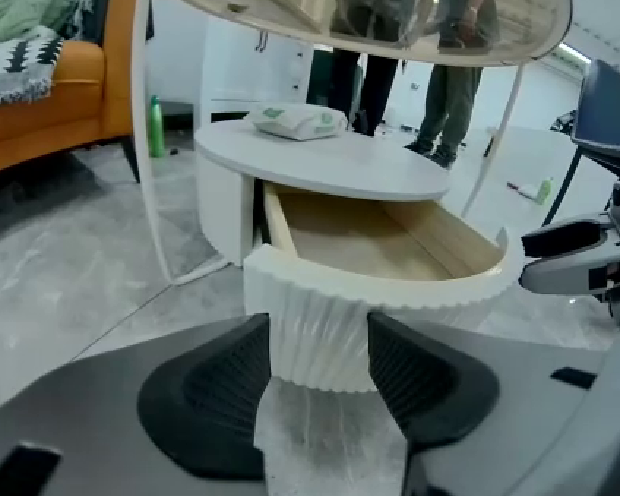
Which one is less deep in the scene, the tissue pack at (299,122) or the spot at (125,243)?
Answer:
the tissue pack at (299,122)
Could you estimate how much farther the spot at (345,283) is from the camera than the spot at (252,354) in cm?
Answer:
2.4 centimetres
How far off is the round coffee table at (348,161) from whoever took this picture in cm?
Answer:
25.7 centimetres
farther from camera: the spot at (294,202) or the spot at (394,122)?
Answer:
the spot at (394,122)
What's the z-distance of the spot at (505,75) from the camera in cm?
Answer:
270.7 centimetres
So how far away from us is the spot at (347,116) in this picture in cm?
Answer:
102.0 centimetres
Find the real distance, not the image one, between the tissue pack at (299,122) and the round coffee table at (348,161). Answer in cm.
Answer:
10.5 centimetres
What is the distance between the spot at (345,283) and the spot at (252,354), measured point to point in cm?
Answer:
5.3 centimetres
